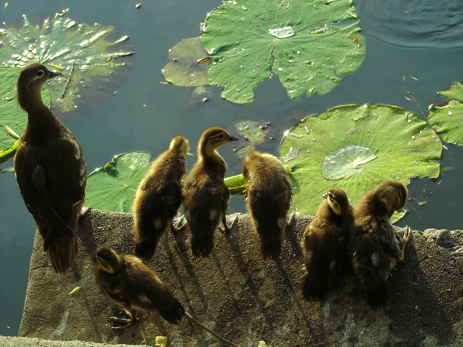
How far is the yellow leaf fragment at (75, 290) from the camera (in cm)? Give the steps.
Endpoints: (69, 294), (80, 286)
True span ≈ 11.7 cm
Span in the image = sqrt((80 - 69)^2 + (294 - 286)^2) = 14 px
Focal length ≈ 490 px
Distance = focal length * true span / span in the image = 490 * 11.7 / 14 = 409.5 cm
